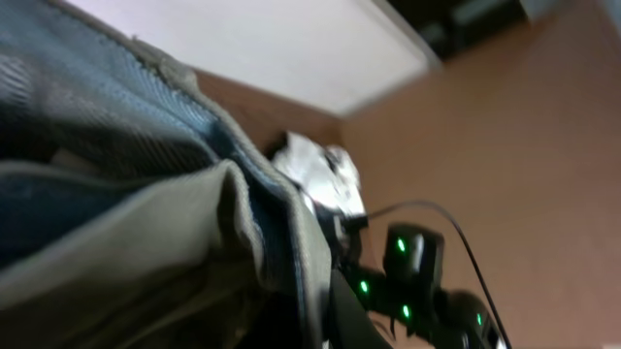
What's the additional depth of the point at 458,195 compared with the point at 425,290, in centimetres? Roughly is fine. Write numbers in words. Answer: Fifty-two centimetres.
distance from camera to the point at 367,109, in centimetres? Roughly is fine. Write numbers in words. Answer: One hundred twelve centimetres.
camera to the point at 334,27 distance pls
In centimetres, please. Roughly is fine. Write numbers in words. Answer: Seventy-three centimetres.
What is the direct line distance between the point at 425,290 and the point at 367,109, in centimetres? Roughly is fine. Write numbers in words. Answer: Eighty-four centimetres.
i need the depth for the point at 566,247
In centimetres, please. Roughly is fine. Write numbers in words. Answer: Seventy-four centimetres.
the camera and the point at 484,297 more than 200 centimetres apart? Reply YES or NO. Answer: NO.
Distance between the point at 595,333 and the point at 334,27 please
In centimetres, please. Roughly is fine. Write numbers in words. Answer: Ninety-two centimetres.
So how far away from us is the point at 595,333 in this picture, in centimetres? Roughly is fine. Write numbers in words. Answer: Seventy-one centimetres.
